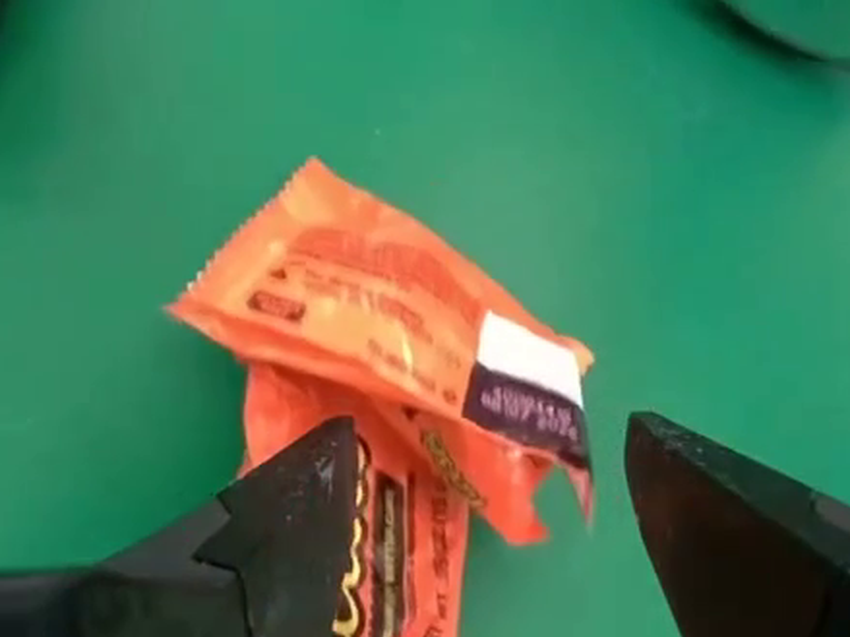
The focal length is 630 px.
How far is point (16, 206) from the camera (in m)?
0.129
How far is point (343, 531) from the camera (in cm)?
9.5
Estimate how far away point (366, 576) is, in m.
0.114
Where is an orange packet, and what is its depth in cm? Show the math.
Location: (333, 293)
Opposite edges: (240, 230), (589, 466)
Span in pixels = sqrt((589 - 240)^2 + (466 - 230)^2) = 421 px
True span ≈ 7.9 cm
Depth = focal length * true span / span in pixels = 630 * 7.9 / 421 = 11.8 cm
